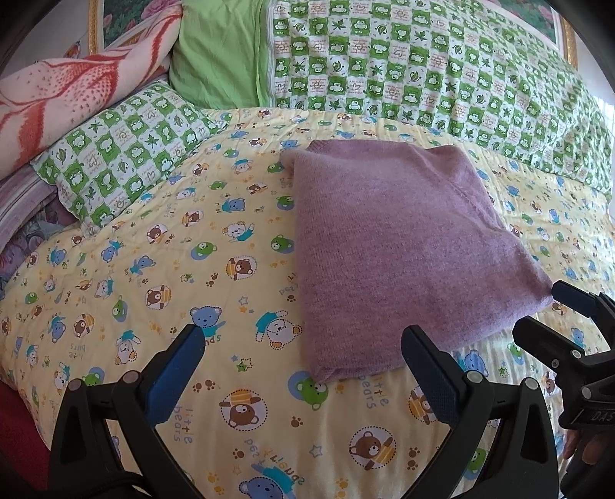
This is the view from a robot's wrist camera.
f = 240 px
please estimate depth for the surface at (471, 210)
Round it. approximately 20 centimetres
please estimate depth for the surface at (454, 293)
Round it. approximately 15 centimetres
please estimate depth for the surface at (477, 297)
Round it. approximately 15 centimetres
